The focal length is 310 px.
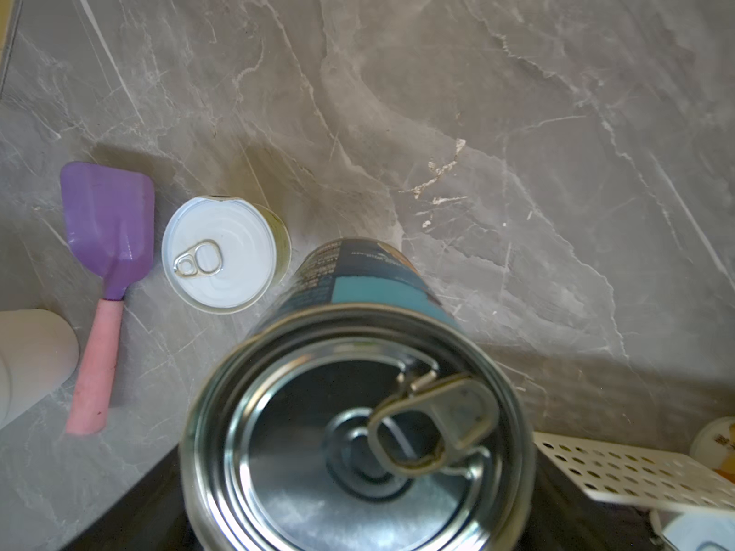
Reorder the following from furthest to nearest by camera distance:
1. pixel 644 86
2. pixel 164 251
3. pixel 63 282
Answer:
pixel 644 86 > pixel 63 282 > pixel 164 251

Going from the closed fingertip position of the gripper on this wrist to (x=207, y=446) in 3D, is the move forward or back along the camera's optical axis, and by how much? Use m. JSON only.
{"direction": "back", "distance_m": 0.029}

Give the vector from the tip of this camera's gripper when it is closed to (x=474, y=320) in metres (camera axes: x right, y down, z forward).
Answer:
(0.101, -0.011, 0.187)

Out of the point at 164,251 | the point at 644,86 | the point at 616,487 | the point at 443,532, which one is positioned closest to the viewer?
the point at 443,532

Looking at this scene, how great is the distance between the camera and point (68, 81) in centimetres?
23.4

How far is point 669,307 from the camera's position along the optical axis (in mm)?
296

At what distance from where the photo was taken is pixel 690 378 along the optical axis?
305 mm

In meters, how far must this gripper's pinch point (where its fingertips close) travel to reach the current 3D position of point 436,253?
0.201

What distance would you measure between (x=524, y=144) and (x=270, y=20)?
9.19 inches

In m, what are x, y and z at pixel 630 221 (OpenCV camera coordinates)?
(0.231, -0.045, 0.285)

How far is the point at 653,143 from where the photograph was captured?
0.916ft

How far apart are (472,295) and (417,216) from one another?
0.083 metres

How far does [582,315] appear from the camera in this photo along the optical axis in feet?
0.954

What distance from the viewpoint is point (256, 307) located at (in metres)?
0.267

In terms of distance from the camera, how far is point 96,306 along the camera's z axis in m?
0.256

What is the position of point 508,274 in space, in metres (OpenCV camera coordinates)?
(0.124, -0.001, 0.281)

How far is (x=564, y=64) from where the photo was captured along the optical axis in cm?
26.6

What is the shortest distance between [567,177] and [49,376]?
1.483 feet

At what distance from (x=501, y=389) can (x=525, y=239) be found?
23.9cm

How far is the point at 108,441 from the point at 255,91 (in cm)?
31.9

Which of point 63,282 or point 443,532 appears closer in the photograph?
point 443,532

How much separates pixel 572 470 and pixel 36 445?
0.454m

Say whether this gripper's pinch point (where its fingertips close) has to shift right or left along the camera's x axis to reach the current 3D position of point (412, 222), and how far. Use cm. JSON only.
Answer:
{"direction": "right", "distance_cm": 4.4}

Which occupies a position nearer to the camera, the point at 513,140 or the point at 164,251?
the point at 164,251

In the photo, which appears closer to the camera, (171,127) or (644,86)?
(171,127)

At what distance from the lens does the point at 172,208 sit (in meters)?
0.252

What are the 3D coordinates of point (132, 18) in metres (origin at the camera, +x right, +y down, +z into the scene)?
(-0.191, -0.196, 0.233)
